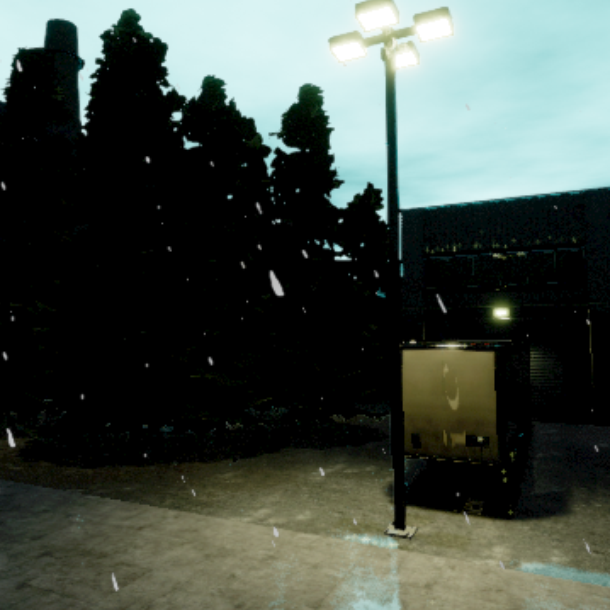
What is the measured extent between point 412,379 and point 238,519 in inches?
187

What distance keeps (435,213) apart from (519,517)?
59.5 ft

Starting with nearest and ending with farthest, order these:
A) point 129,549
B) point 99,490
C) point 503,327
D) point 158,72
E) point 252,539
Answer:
point 129,549 < point 252,539 < point 99,490 < point 158,72 < point 503,327

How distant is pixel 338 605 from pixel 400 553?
2152 mm

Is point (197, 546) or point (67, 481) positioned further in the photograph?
point (67, 481)

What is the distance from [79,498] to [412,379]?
7845mm

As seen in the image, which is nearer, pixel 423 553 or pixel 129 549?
pixel 129 549

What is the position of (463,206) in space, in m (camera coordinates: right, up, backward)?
(7.57, 4.84, -26.84)

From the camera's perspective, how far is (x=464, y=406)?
11840 mm

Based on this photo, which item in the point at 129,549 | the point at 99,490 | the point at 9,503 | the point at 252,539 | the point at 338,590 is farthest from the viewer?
the point at 99,490

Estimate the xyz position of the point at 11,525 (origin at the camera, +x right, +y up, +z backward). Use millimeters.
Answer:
(-5608, -4179, -10101)

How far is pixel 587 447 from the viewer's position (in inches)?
755

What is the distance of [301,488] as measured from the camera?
13.6m

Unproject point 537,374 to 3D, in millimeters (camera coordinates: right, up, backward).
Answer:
(10415, -3097, -25463)

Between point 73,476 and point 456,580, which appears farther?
point 73,476

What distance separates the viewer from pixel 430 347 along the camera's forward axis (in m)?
12.2

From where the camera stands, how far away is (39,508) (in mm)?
11140

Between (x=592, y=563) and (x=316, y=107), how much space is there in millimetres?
17960

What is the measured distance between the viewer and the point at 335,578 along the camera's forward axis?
820cm

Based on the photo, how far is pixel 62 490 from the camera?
41.1 ft

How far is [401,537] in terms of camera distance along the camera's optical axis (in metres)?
10.4

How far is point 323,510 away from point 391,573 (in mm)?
3605

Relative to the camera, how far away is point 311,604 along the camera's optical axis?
7411 mm
